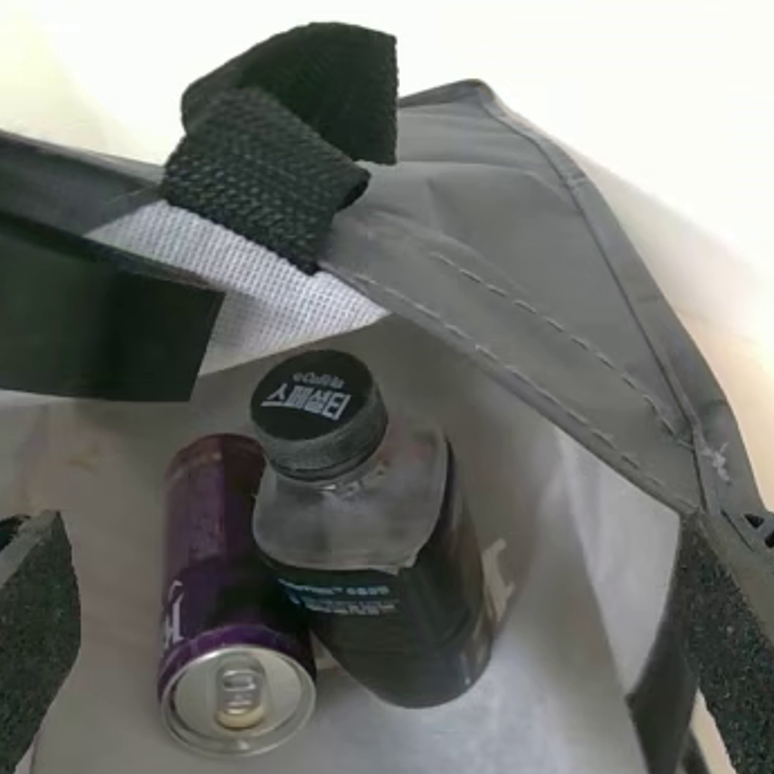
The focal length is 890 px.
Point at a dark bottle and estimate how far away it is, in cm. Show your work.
Pixel: (362, 521)
Opposite edges: (268, 558), (462, 503)
Apparent size = √((462 − 268)² + (558 − 503)²) = 202 px
Physical size ≈ 6.6 cm
Distance from the camera = focal length × physical size / apparent size = 890 × 6.6 / 202 = 29.1 cm
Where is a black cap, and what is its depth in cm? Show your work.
Pixel: (317, 409)
Opposite edges: (261, 443), (376, 386)
Apparent size = √((376 − 261)² + (443 − 386)²) = 128 px
Physical size ≈ 3.7 cm
Distance from the camera = focal length × physical size / apparent size = 890 × 3.7 / 128 = 25.7 cm
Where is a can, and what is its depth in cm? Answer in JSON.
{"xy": [238, 662], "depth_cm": 32.1}
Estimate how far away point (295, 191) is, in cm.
14.9
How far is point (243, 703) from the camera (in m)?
0.332
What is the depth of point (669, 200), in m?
0.434
